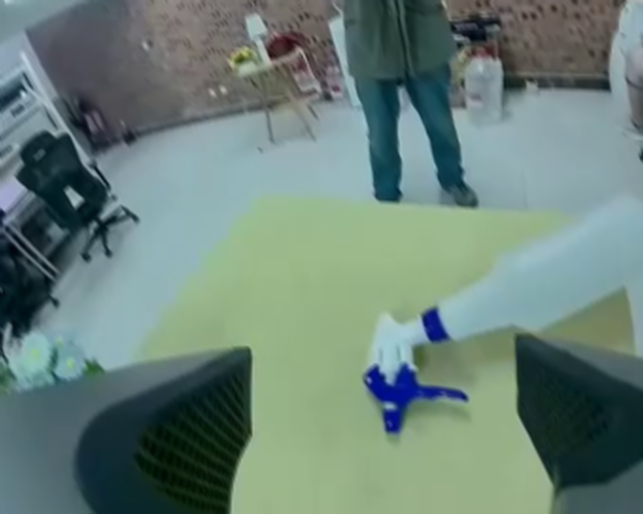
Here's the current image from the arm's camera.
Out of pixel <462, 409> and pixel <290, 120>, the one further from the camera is pixel <290, 120>.
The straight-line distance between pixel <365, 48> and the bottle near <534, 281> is 91.8 cm.
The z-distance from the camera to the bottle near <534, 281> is 18.4 cm.
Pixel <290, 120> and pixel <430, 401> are 297.0 cm apart.
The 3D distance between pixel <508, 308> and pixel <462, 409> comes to 9.6 cm.
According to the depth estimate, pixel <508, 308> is 20.1 cm from the camera.
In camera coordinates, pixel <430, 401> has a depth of 23.3 cm.
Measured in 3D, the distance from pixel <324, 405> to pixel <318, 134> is 235.3 cm.
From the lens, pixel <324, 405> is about 27.0 cm away.
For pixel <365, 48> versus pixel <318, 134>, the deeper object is pixel <318, 134>.
